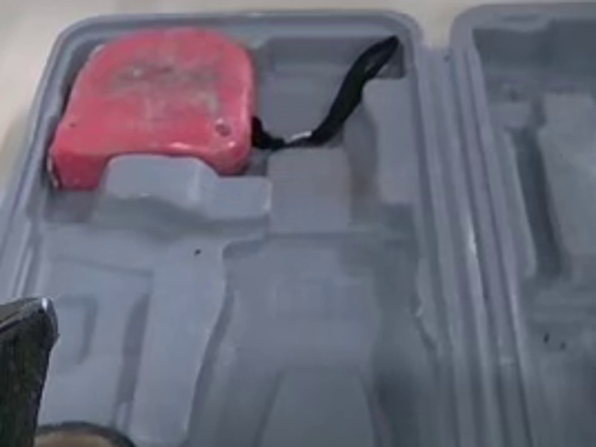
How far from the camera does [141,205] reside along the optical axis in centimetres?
24.8

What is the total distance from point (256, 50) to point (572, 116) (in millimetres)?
102

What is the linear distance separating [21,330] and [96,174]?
0.571 ft

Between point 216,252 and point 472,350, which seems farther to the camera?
point 216,252

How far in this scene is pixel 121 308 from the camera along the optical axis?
0.231m

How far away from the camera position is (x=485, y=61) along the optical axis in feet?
0.933

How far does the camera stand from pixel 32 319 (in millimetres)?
92

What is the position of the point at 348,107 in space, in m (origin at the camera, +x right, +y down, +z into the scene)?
(0.015, -0.036, 0.275)

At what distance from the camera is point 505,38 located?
28.2cm

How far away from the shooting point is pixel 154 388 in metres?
0.211

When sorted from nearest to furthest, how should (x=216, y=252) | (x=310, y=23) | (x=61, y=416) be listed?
(x=61, y=416)
(x=216, y=252)
(x=310, y=23)

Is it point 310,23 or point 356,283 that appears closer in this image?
point 356,283

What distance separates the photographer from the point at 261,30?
293 millimetres

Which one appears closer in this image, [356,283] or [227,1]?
[356,283]

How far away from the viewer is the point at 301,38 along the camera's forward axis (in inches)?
11.46

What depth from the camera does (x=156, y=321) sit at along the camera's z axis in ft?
0.738

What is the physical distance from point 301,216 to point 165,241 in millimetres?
39

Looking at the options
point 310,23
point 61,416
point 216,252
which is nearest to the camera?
point 61,416

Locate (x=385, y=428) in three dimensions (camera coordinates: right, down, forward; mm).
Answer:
(20, 48, 205)

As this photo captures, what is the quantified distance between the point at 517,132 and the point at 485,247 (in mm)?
53

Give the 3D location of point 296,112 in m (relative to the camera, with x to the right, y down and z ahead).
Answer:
(-0.001, -0.036, 0.285)

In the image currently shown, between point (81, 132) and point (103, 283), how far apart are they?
0.049m

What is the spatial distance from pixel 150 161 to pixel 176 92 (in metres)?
0.027
